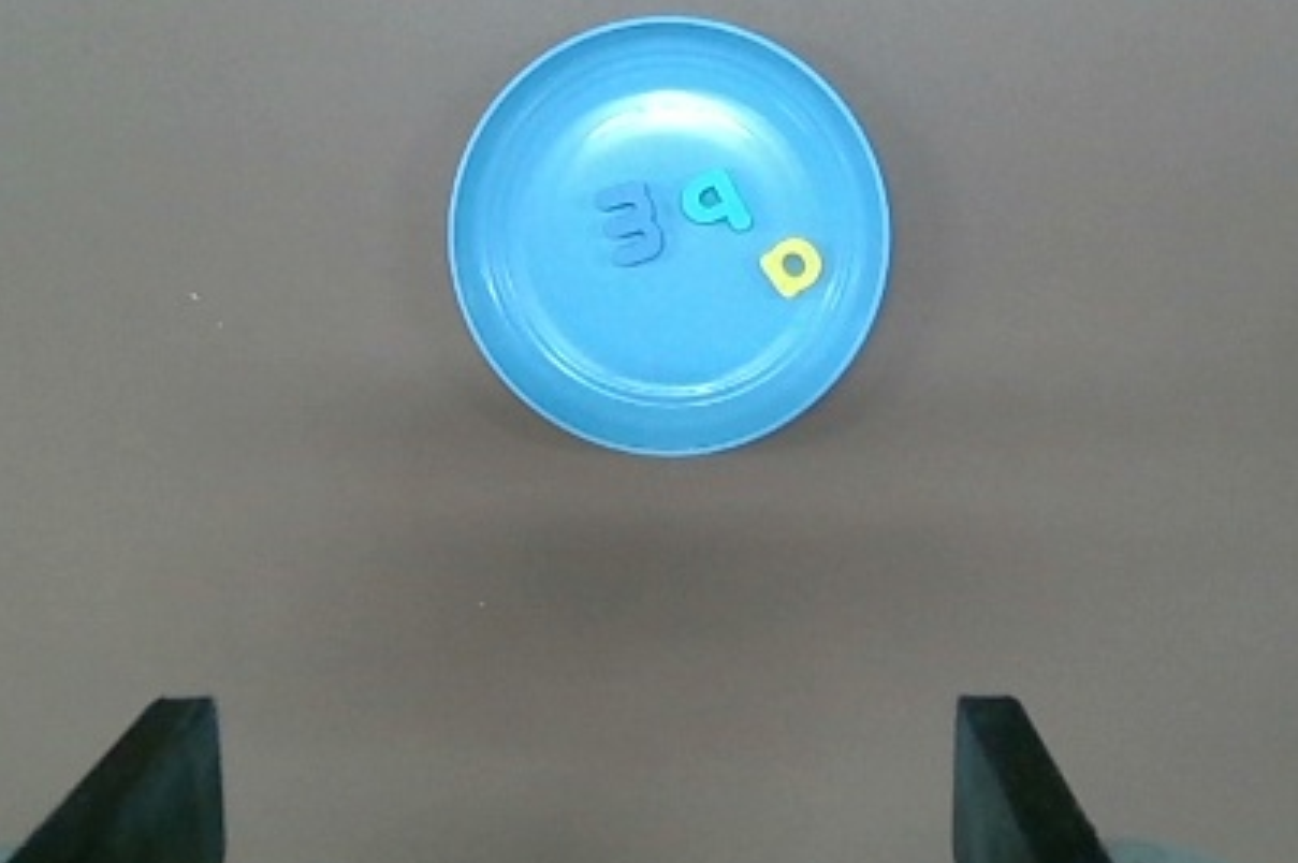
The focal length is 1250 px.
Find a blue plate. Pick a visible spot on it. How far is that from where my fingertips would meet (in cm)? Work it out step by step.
Where the fingertips would meet: at (591, 727), depth: about 16.4 cm
Blue plate: at (671, 207), depth: about 56.9 cm
Forward = object depth - fingertip depth = 56.9 - 16.4 = 40.5 cm
Right of the fingertips: about 1.1 cm
Down from the fingertips: about -8.4 cm
Distance = sqrt(forward^2 + right^2 + down^2) = sqrt(40.5^2 + 1.1^2 + (-8.4)^2) = 41.4 cm
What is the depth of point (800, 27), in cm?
56.9
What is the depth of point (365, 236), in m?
0.585
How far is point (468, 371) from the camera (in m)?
0.591
